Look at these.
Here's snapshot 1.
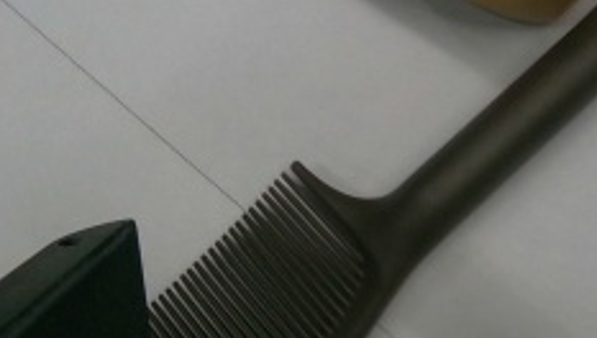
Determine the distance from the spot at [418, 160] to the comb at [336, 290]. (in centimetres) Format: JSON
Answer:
{"answer_cm": 4.5}
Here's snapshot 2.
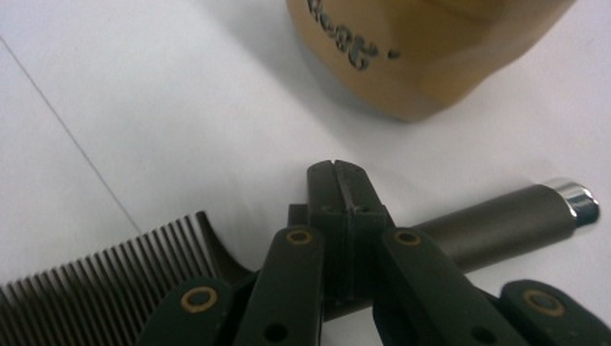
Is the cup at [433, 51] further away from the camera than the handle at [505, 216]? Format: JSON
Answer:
{"answer": false}
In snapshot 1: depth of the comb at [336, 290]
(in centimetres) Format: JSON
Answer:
{"answer_cm": 14.4}
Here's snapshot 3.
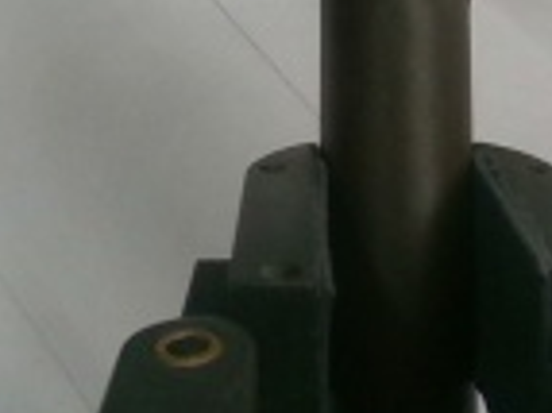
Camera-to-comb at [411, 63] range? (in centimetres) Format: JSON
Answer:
{"answer_cm": 8.6}
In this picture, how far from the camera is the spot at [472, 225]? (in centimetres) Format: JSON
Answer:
{"answer_cm": 8.8}
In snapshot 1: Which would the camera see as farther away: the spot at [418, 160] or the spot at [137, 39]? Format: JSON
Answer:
{"answer": "spot at [137, 39]"}
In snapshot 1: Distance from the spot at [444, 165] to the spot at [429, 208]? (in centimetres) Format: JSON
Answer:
{"answer_cm": 1.2}
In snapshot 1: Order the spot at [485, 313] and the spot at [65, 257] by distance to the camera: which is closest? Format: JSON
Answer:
{"answer": "spot at [65, 257]"}
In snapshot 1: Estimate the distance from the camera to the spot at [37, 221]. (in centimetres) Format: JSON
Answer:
{"answer_cm": 17.6}
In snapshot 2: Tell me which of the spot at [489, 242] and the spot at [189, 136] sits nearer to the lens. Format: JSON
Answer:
{"answer": "spot at [489, 242]"}
